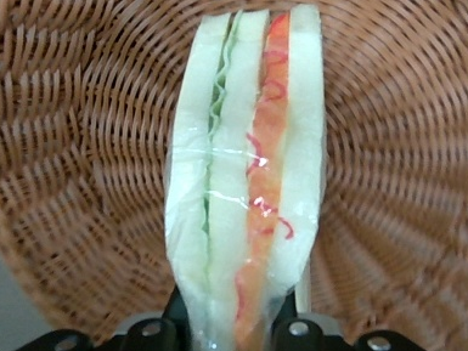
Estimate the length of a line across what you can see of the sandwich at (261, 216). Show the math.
Physical size ≈ 4.6 cm
Edge pixels: (166, 211), (318, 219)
Size in pixels = √((318 - 166)² + (219 - 211)²) = 152 px
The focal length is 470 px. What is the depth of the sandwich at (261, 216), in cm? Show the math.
Distance = focal length × physical size / size in pixels = 470 × 4.6 / 152 = 14.2 cm
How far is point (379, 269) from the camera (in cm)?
26.7
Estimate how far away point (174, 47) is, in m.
0.239
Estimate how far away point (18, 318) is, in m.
0.315
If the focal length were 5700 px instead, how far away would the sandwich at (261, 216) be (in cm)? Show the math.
Distance = focal length × physical size / size in pixels = 5700 × 4.6 / 152 = 172.5 cm
